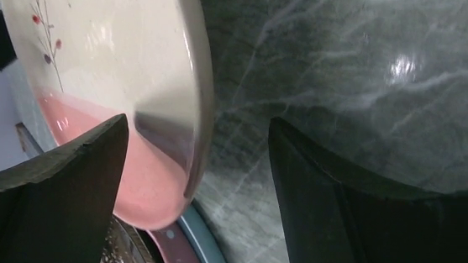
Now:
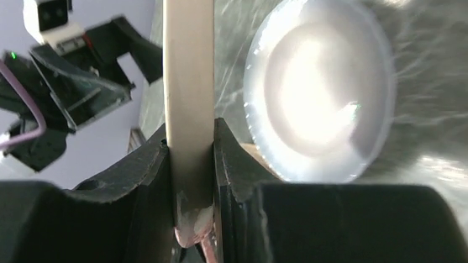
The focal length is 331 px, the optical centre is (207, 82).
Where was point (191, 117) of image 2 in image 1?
moved
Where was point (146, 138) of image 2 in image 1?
[32, 134]
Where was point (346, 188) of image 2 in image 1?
on the gripper
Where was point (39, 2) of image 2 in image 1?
out of view
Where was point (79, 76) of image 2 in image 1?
out of view
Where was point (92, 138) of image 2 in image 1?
out of view
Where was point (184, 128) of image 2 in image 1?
moved
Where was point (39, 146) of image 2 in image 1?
out of view
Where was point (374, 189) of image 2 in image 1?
on the gripper
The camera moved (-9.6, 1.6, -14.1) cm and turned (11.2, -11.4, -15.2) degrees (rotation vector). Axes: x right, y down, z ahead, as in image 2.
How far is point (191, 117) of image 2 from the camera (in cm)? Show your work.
Same point in image 1: it moved, so can't triangulate
Depth by eye: about 10.2 cm
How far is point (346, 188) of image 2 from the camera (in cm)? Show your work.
Same point in image 1: it moves with the camera, so can't triangulate
Depth by eye: about 3.3 cm
